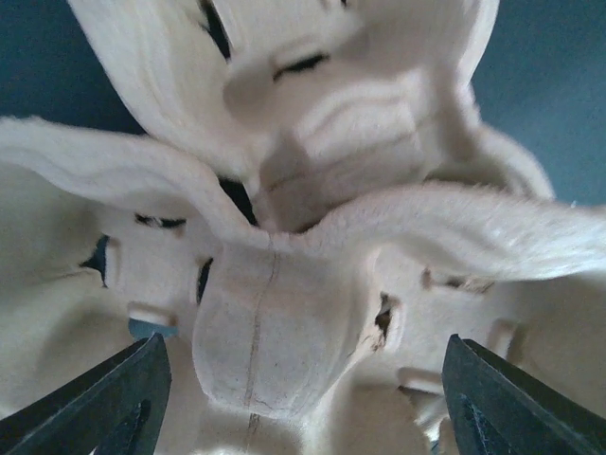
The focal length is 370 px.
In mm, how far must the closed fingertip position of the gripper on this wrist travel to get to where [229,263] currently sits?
32

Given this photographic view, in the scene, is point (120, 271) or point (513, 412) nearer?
point (513, 412)

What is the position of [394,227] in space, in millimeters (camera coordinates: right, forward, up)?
(20, 84, 0)

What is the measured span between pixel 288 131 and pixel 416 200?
0.041m

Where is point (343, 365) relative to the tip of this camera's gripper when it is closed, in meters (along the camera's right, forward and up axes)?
(0.010, 0.004, -0.003)

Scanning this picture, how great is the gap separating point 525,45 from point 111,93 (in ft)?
0.551

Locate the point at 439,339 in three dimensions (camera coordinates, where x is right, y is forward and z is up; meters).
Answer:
(0.047, 0.127, -0.038)

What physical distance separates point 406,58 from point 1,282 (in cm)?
13.9

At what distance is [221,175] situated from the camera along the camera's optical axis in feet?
0.320

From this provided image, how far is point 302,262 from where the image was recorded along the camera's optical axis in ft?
0.301

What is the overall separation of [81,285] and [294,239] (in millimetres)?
92

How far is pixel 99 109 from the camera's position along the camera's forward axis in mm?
137

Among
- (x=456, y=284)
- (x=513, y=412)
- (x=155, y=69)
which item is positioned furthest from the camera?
(x=456, y=284)

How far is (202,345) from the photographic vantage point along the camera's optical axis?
0.328 feet

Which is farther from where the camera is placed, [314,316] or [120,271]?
[120,271]

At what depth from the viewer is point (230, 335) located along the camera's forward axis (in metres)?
0.097

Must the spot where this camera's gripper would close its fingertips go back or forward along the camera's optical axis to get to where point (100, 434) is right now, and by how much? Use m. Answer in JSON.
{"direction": "back", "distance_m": 0.029}

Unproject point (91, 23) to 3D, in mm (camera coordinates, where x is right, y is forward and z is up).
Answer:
(-48, 83, 47)

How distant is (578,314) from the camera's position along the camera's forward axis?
105mm

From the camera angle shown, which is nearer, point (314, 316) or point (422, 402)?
point (314, 316)

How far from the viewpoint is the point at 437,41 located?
0.338 ft

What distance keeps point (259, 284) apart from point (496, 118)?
0.131m

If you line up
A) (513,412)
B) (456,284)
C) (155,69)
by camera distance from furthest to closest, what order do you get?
(456,284) → (155,69) → (513,412)

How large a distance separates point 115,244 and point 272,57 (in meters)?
0.088

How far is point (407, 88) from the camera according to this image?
10.0 centimetres

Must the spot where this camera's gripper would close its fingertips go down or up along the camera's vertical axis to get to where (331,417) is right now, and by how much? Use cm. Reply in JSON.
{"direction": "down", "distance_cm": 2.7}

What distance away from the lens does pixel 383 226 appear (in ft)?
0.274
